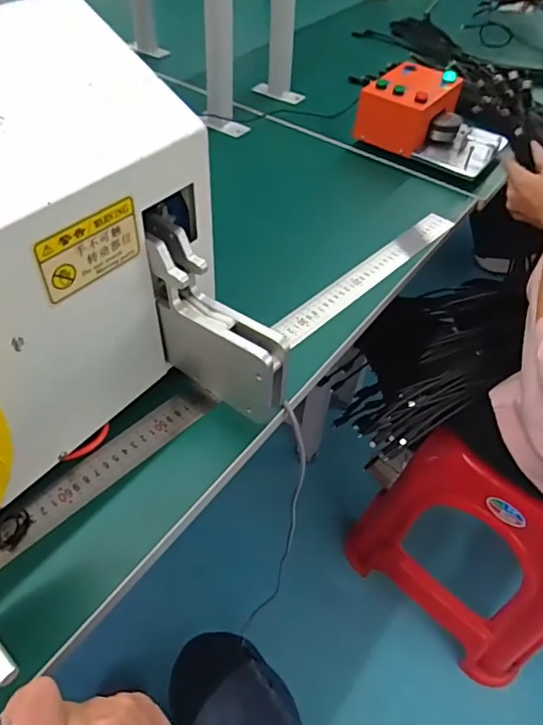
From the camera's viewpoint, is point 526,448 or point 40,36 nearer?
point 40,36

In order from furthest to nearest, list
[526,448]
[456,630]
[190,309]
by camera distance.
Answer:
[456,630] > [526,448] > [190,309]

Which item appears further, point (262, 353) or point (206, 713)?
point (206, 713)

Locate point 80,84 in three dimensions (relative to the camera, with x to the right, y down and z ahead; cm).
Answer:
(-13.1, -19.1, 35.2)

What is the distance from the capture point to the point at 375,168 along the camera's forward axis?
0.860 meters

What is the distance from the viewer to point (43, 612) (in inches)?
14.83

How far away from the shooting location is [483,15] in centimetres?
140.2

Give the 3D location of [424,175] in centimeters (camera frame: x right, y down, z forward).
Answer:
(24.6, -30.0, 82.5)

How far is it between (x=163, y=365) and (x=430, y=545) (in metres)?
0.917

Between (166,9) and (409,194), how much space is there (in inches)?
26.98

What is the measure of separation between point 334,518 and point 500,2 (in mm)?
1423

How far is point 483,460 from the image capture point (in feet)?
2.604

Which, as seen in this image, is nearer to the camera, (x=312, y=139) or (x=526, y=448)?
(x=526, y=448)

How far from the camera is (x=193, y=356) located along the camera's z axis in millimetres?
481

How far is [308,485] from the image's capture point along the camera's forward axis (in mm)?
1198

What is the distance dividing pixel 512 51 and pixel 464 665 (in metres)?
1.326

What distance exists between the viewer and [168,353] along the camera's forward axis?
49.9cm

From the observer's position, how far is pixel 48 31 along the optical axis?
0.358 m

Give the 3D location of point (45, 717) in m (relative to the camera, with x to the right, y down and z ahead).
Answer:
(-0.103, 0.161, 0.234)

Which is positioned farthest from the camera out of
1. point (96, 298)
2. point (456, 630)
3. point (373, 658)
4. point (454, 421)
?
point (373, 658)

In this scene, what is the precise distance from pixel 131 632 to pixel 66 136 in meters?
0.975

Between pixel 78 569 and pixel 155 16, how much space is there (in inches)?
44.35

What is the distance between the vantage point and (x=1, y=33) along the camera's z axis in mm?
341
